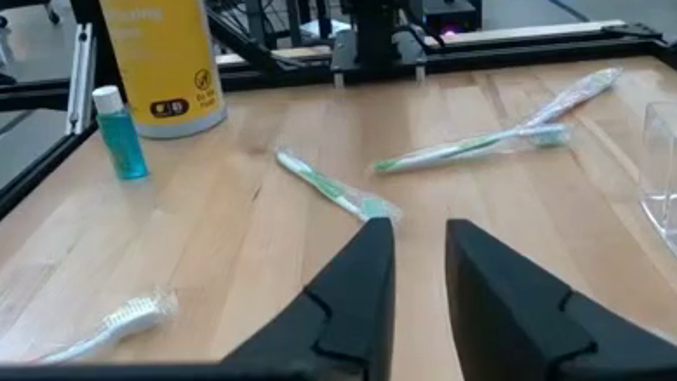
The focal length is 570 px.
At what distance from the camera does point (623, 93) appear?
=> 61.0 centimetres
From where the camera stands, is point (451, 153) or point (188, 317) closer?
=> point (188, 317)
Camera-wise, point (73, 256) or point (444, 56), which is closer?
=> point (73, 256)
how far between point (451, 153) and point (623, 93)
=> 24.9 centimetres
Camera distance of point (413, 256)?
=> 39.9 centimetres
